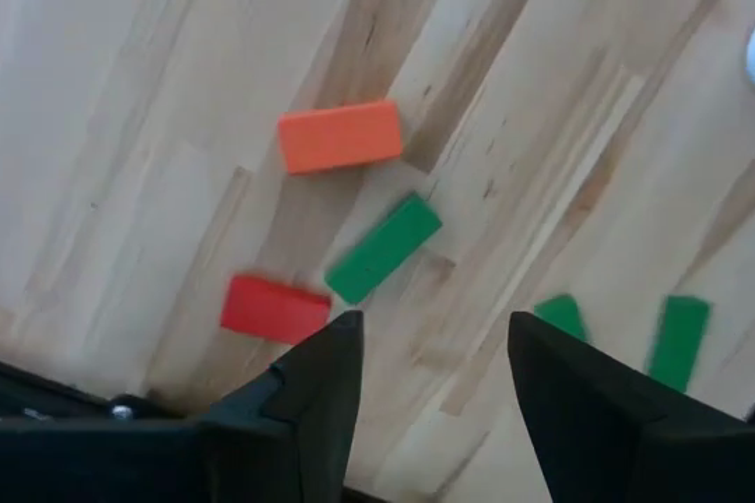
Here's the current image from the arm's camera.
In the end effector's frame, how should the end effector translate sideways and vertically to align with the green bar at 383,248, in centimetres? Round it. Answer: The sideways and vertical offset from the gripper's axis to the green bar at 383,248 is 2 cm left and 3 cm down.
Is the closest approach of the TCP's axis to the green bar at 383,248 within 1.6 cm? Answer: no
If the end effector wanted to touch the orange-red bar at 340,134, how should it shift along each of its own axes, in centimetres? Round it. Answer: The gripper should go 4 cm left, 3 cm up and 14 cm forward.
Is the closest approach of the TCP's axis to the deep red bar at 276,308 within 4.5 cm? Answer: no
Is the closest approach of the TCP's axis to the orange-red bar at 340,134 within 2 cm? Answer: no
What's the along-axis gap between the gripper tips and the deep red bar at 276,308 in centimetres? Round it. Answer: I'd say 15 cm.
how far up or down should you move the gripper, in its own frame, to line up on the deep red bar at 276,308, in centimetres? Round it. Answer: The gripper's vertical error to the deep red bar at 276,308, expressed in its own frame, is 7 cm down.
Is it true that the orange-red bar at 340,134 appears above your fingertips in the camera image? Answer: Yes.
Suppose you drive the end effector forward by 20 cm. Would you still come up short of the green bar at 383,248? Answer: no
